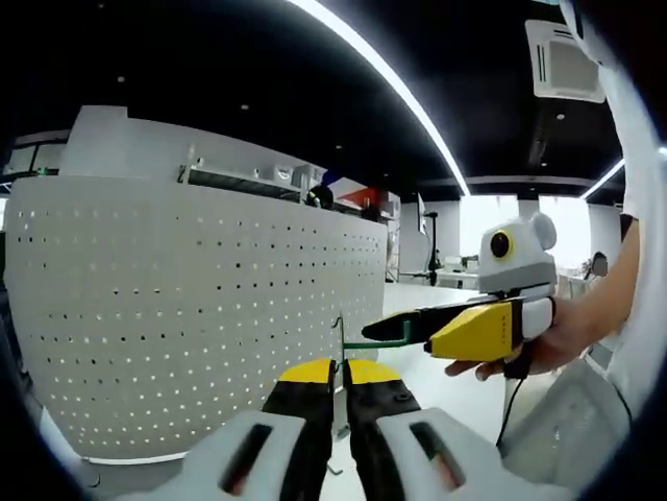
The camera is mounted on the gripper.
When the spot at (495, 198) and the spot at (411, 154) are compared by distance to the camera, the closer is the spot at (411, 154).
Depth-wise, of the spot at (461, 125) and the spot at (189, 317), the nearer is the spot at (189, 317).
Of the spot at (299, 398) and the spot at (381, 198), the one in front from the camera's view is the spot at (299, 398).
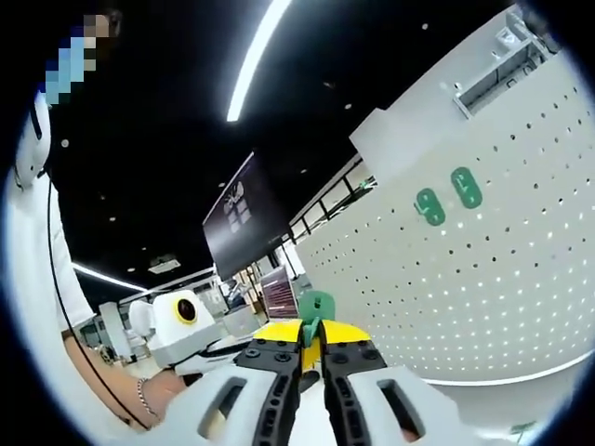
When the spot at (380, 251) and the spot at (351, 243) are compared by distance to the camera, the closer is the spot at (380, 251).
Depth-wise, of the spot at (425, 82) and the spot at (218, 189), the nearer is the spot at (425, 82).
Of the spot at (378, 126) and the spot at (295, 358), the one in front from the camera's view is the spot at (295, 358).
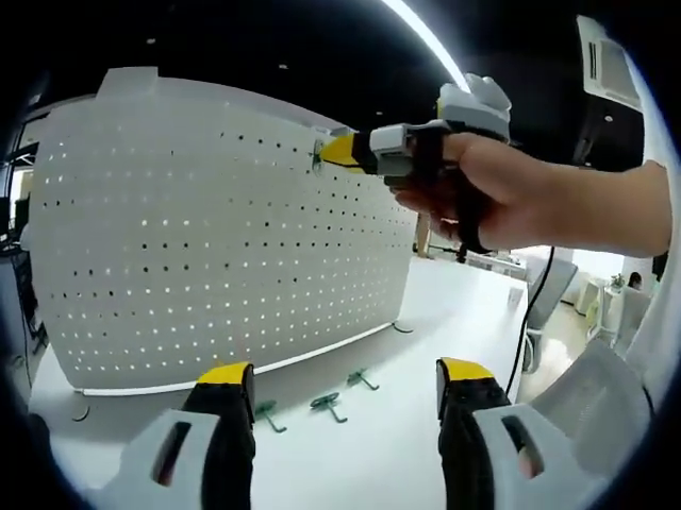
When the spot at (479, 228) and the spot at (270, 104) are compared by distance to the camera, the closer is the spot at (479, 228).
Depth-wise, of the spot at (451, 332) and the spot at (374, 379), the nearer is the spot at (374, 379).
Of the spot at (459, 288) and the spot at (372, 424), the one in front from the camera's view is the spot at (372, 424).
